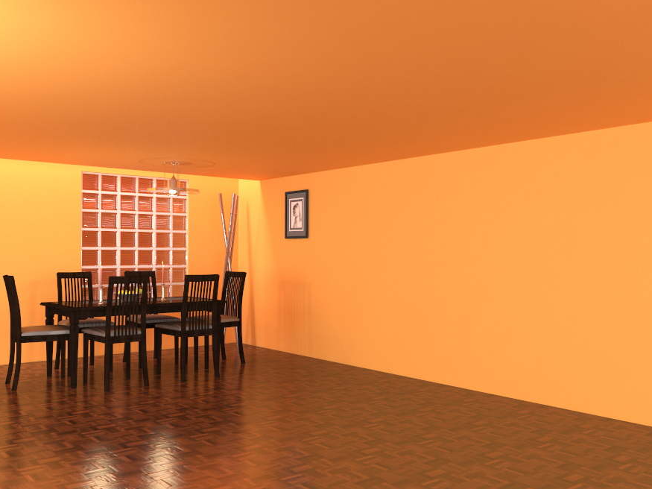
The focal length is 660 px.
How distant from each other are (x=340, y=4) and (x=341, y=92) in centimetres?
108

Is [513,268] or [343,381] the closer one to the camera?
[513,268]

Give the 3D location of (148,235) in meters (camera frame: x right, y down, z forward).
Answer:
(-1.75, -0.09, 6.56)

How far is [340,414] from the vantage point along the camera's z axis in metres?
3.96

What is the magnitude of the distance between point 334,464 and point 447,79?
1.79 metres

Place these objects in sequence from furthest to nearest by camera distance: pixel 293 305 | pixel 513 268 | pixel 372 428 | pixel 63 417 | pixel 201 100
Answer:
1. pixel 293 305
2. pixel 513 268
3. pixel 63 417
4. pixel 372 428
5. pixel 201 100

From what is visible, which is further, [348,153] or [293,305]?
[293,305]

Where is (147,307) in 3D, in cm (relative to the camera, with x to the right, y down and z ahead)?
(-136, 48, 506)

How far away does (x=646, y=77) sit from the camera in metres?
2.77

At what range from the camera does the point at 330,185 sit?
5942 mm

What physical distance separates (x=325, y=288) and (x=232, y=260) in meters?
1.54

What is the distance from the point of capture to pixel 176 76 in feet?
9.26

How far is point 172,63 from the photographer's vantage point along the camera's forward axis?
8.64 feet

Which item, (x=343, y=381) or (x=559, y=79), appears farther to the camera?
(x=343, y=381)

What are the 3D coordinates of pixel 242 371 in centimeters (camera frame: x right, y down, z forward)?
(-68, 104, 539)

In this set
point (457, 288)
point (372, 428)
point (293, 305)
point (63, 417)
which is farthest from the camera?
point (293, 305)

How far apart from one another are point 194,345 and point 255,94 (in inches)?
114

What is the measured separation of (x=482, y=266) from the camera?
4603 millimetres

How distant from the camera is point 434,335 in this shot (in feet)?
16.2

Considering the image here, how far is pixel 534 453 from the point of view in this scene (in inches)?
125

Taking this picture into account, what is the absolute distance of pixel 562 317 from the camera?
4111mm

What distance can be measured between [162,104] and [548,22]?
198 centimetres

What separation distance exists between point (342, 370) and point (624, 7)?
3.97m
